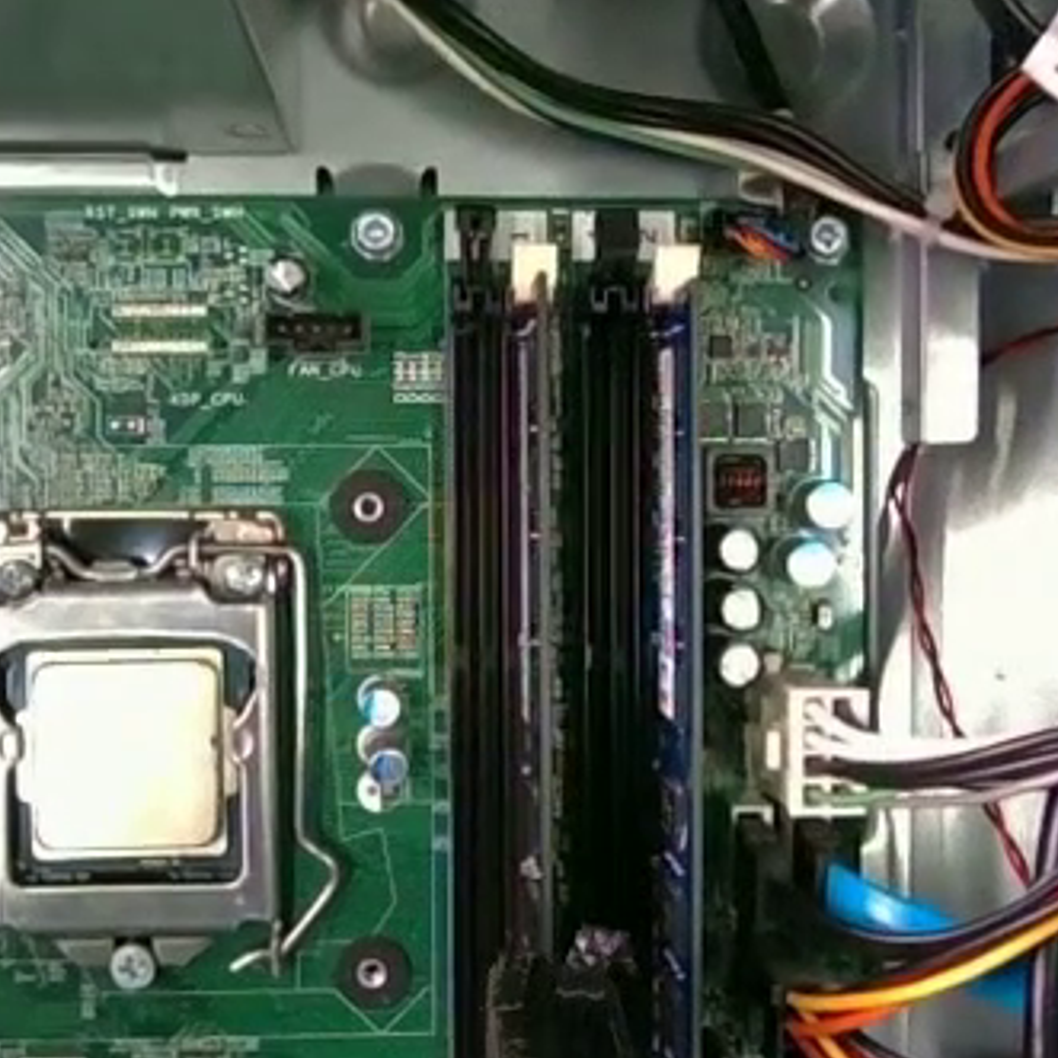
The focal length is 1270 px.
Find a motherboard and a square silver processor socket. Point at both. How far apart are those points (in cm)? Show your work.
Motherboard: pixel (65, 653), depth ≈ 19.6 cm
Square silver processor socket: pixel (129, 727), depth ≈ 19.6 cm
Gap across the image ≈ 1.5 cm
Depth gap = 19.6 − 19.6 = 0.0 cm
Distance = √(gap across the image² + depth gap²) = √(1.5² + 0.0²) = 1.5 cm
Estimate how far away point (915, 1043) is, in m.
0.22
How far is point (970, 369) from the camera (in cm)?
21.2
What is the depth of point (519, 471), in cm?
19.9
